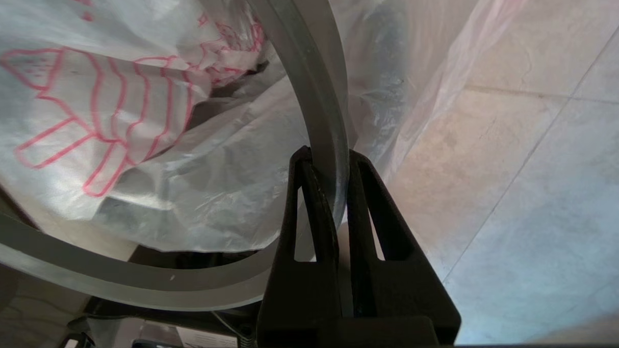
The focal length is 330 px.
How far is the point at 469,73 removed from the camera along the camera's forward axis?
0.388 meters

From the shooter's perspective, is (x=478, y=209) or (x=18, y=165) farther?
(x=478, y=209)

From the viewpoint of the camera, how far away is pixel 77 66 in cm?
17.6

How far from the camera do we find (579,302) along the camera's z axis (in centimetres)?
70.9

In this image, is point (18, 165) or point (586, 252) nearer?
point (18, 165)

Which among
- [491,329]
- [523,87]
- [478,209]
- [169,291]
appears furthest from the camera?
[491,329]

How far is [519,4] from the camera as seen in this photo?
33.1 cm

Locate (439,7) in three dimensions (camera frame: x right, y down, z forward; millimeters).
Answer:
(132, -169, 330)

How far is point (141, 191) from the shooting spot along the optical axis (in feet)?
0.660

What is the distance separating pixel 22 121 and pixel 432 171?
1.567ft

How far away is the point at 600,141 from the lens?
0.429 m

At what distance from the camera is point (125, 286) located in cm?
18.3

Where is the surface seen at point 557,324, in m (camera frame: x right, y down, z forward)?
(0.604, 0.366, 0.795)

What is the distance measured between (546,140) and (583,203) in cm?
15.6

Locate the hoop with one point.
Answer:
[312,90]

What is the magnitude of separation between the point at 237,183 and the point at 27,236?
12.2 cm

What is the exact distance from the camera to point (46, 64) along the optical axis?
16.8cm

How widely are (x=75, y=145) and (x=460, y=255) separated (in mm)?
658
